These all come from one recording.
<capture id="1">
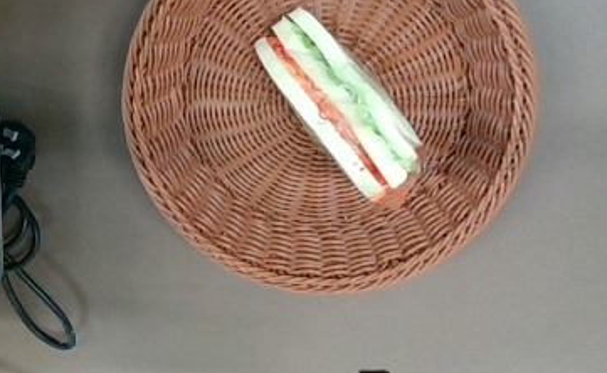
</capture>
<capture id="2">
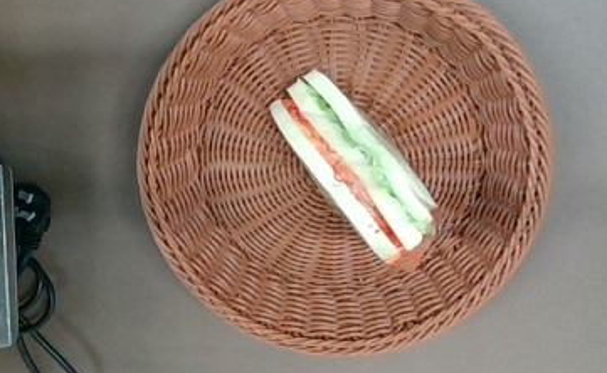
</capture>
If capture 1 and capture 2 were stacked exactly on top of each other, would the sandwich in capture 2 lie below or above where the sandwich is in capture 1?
Below

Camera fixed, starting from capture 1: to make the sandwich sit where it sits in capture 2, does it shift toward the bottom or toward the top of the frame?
Toward the bottom

